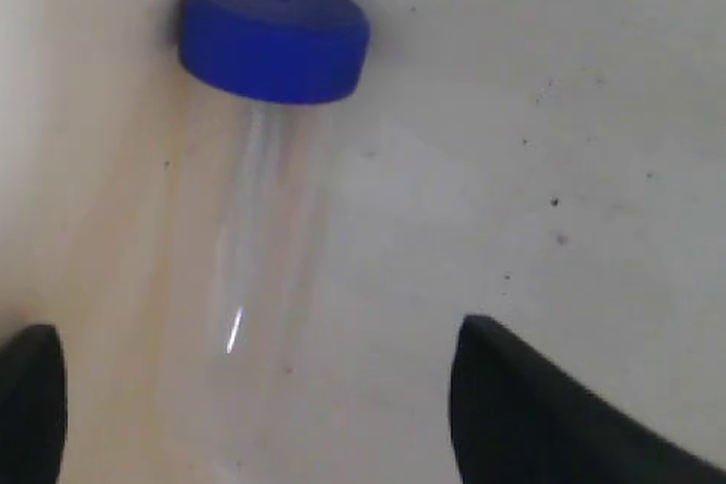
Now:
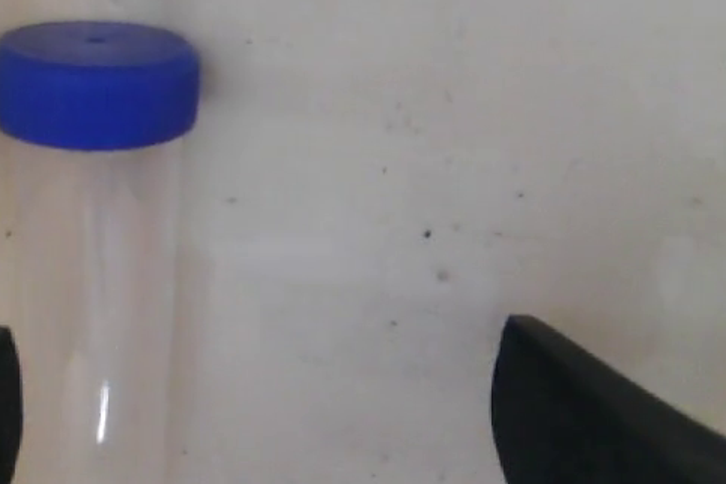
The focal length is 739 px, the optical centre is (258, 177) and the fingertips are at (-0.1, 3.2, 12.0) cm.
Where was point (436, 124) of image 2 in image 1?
[582, 104]
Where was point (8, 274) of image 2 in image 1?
[161, 200]
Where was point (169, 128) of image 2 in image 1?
[336, 89]
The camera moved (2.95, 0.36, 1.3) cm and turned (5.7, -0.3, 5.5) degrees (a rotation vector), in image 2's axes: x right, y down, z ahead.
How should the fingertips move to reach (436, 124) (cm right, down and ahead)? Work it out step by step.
Same point in image 1: (582, 104)
Lens distortion: small
Corrected for the turn = (582, 104) rotated by (-5.7, 0.3, -5.5) degrees = (579, 147)
Parallax in x = 579 - 436 = 143 px
Pixels from centre = 579 - 258 = 321 px
Depth = (focal length × move right - pixels from centre × move ahead) / parallax = (739 × 2.95 - 321 × 1.3) / 143 = (2180.05 - 417.3) / 143 = 1762.75 / 143 = 12.3 cm
Right of the camera = (x - centre x) × depth / focal length = (436 - 258) × 12.3 / 739 = 3.0 cm
Down from the camera = (y - centre y) × depth / focal length = (124 - 177) × 12.3 / 739 = -0.9 cm
From the fingertips = (right, down, depth) - fingertips = (3.0, -0.9, 12.3) - (-0.1, 3.2, 12.0) = (3.1, -4.1, 0.3) cm
Would the fingertips close on that exact spot? no
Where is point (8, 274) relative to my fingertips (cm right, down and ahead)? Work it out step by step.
Same point in image 1: (161, 200)
Lens distortion: small
Corrected for the turn = (161, 200) rotated by (-5.7, 0.3, -5.5) degrees = (170, 283)
Parallax in x = 170 - 8 = 162 px
Pixels from centre = 170 - 258 = -88 px
Depth = (focal length × move right - pixels from centre × move ahead) / parallax = (739 × 2.95 - (-88) × 1.3) / 162 = (2180.05 - (-114.4)) / 162 = 2294.45 / 162 = 14.2 cm
Right of the camera = (x - centre x) × depth / focal length = (8 - 258) × 14.2 / 739 = -4.8 cm
Down from the camera = (y - centre y) × depth / focal length = (274 - 177) × 14.2 / 739 = 1.9 cm
From the fingertips = (right, down, depth) - fingertips = (-4.8, 1.9, 14.2) - (-0.1, 3.2, 12.0) = (-4.7, -1.3, 2.2) cm
Would the fingertips close on that exact spot? no
